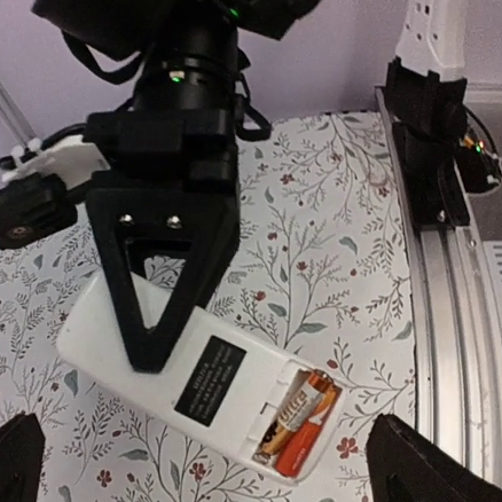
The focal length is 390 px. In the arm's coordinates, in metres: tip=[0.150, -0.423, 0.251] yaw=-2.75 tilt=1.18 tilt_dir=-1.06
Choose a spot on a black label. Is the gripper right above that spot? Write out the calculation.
Black label: pixel (221, 360)
Going straight down, the gripper lands at: (255, 478)
Error right in the image ≈ -0.007 m
Error up in the image ≈ 0.047 m
Image right, in the arm's axes = (cos(yaw), sin(yaw)) = (cos(-2.75), sin(-2.75)) = (-0.924, -0.382)
Image up, in the arm's axes = (-sin(yaw), cos(yaw)) = (0.382, -0.924)
Move = error right * image right + error up * image up = -0.007 * (-0.924, -0.382) + 0.047 * (0.382, -0.924) = (0.024, -0.041) m
Goal = tip + move = (0.150, -0.423) + (0.024, -0.041) = (0.174, -0.464) m
Length of the move = sqrt(0.024^2 + (-0.041)^2) = 0.048 m
Lined up (within 0.02 m)? 0.048 >= 0.02, so no
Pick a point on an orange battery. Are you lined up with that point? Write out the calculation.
Orange battery: pixel (290, 463)
Going straight down, the gripper lands at: (255, 478)
Error right in the image ≈ 0.016 m
Error up in the image ≈ 0.004 m
Image right, in the arm's axes = (cos(yaw), sin(yaw)) = (cos(-2.75), sin(-2.75)) = (-0.924, -0.382)
Image up, in the arm's axes = (-sin(yaw), cos(yaw)) = (0.382, -0.924)
Move = error right * image right + error up * image up = 0.016 * (-0.924, -0.382) + 0.004 * (0.382, -0.924) = (-0.013, -0.010) m
Goal = tip + move = (0.150, -0.423) + (-0.013, -0.010) = (0.137, -0.433) m
Length of the move = sqrt((-0.013)^2 + (-0.010)^2) = 0.016 m
Lined up (within 0.02 m)? 0.016 < 0.02, so yes
